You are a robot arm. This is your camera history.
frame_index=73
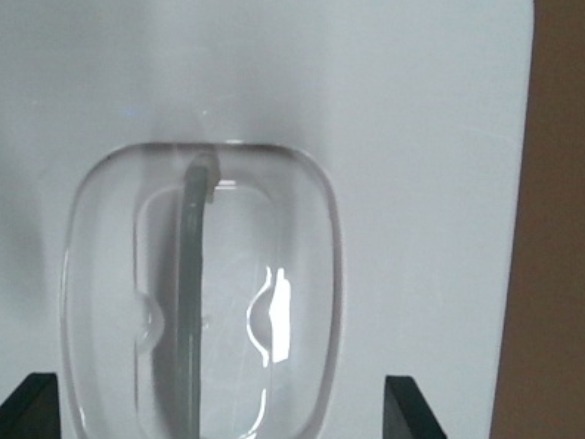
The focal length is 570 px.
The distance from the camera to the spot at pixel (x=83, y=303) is 19.2 cm.
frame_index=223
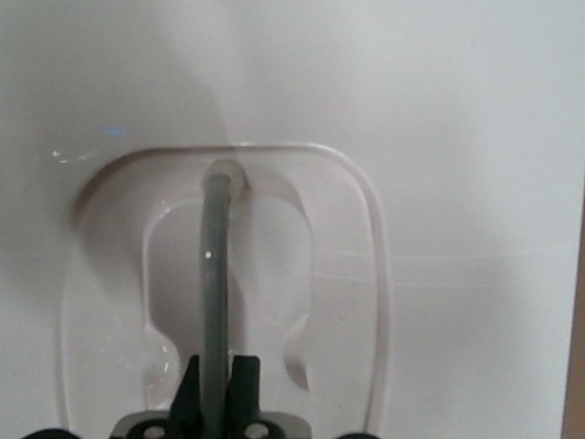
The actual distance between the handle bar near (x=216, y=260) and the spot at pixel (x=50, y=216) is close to 5.0 cm.
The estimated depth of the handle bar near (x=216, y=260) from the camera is 15.1 cm.
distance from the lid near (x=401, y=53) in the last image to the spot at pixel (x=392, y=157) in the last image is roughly 3.0 cm
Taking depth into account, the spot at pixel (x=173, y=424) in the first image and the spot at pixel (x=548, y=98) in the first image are 31.6 cm apart.
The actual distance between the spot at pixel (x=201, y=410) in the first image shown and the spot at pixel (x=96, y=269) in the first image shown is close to 6.5 cm.
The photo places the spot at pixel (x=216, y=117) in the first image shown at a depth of 18.5 cm.
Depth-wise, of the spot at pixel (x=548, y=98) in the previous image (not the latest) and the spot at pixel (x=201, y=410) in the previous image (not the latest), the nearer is the spot at pixel (x=201, y=410) in the previous image (not the latest).
